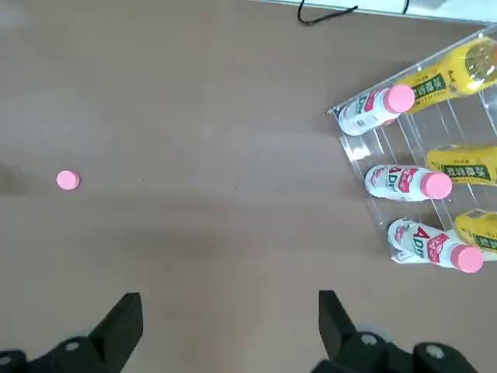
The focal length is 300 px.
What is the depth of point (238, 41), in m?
0.609
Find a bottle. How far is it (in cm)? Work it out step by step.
Pixel: (375, 108)
Edges: (369, 93), (382, 123)
Span in pixels = sqrt((382 - 369)^2 + (123 - 93)^2) = 33 px
True span ≈ 5.4 cm
Distance from the camera = focal length * true span / span in pixels = 300 * 5.4 / 33 = 49.1 cm
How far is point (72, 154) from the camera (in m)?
0.615
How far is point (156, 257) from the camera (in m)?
0.633
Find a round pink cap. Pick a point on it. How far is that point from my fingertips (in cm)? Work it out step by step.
Where the fingertips would meet: pixel (233, 293), depth ≈ 15.6 cm
Round pink cap: pixel (399, 97), depth ≈ 42.8 cm
Ahead = object depth - fingertip depth = 42.8 - 15.6 = 27.2 cm
Right of the fingertips ≈ 22.4 cm
Down from the fingertips ≈ -18.4 cm
Total distance = sqrt(ahead^2 + right^2 + down^2) = sqrt(27.2^2 + 22.4^2 + (-18.4)^2) = 39.8 cm
